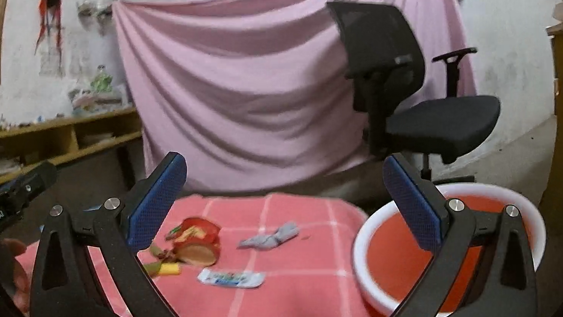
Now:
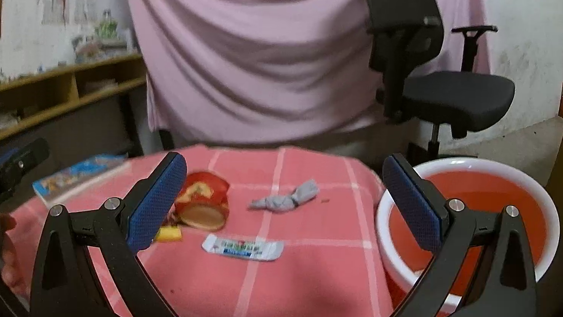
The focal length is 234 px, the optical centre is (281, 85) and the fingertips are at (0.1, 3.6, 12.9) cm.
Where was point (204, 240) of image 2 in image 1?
[199, 273]
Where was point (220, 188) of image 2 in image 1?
[212, 231]
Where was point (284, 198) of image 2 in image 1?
[267, 237]
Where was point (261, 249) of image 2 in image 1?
[247, 279]
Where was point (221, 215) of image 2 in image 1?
[213, 253]
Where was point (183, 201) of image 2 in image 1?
[180, 240]
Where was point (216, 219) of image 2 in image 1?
[209, 256]
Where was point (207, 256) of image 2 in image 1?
[202, 285]
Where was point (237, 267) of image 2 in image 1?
[226, 293]
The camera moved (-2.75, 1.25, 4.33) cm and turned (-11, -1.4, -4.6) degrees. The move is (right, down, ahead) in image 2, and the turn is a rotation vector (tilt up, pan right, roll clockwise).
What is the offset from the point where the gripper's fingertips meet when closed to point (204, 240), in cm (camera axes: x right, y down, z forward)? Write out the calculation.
In image 1: (199, 273)
Lens distortion: too large to triangulate
Estimated depth ≈ 19.3 cm
Right of the camera ≈ -7.9 cm
Down from the camera ≈ 15.8 cm
From the fingertips = (right, down, depth) - fingertips = (-7.9, 15.8, 19.3) - (0.1, 3.6, 12.9) = (-8.0, 12.2, 6.4) cm
Is that point where the fingertips would close? no
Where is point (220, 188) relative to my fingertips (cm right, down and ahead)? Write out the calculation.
In image 1: (212, 231)
Lens distortion: too large to triangulate
Estimated depth ≈ 24.7 cm
Right of the camera ≈ -7.1 cm
Down from the camera ≈ 11.9 cm
From the fingertips = (right, down, depth) - fingertips = (-7.1, 11.9, 24.7) - (0.1, 3.6, 12.9) = (-7.2, 8.3, 11.8) cm
Is that point where the fingertips would close? no
